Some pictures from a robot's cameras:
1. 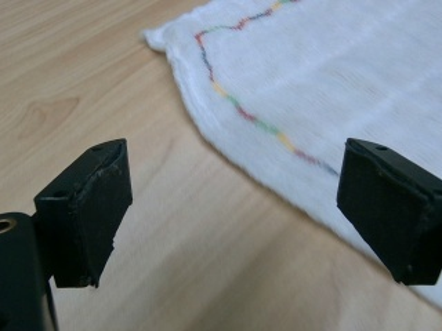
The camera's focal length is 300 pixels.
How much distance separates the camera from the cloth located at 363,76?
~18.4 centimetres
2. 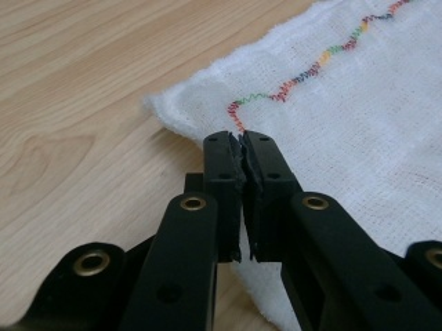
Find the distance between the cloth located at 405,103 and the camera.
~14.9 centimetres
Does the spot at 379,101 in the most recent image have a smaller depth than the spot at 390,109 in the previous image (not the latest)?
Yes
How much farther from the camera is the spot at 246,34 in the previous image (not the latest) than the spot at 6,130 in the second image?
7.7 centimetres
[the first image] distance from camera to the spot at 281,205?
~14.0 centimetres
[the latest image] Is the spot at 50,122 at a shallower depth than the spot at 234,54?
Yes
